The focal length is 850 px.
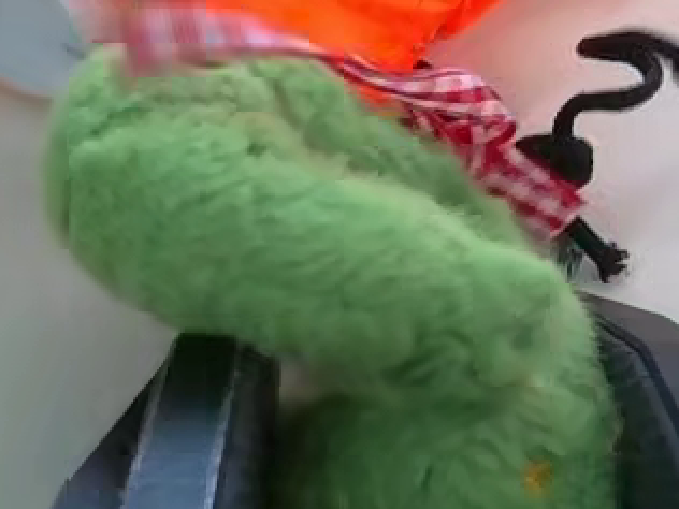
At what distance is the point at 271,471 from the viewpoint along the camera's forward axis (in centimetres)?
7.7

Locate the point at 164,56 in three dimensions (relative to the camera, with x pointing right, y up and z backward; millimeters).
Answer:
(-16, 18, -79)

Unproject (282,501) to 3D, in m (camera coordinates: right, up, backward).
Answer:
(-0.005, -0.022, -0.077)

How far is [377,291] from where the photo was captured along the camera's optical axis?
67mm

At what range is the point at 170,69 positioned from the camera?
7.7 centimetres

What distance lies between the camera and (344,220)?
0.069 metres

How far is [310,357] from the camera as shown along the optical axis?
0.071 m

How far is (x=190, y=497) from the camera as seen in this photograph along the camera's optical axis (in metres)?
0.061

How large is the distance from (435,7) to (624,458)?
0.237 feet

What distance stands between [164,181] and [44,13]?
0.197 ft

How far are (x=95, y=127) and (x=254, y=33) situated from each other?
0.064 feet

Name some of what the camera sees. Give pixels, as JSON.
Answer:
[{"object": "green fuzzy ring", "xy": [338, 318]}]

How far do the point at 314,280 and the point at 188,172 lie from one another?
1.4 centimetres

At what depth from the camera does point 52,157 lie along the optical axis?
75 millimetres

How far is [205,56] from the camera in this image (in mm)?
79
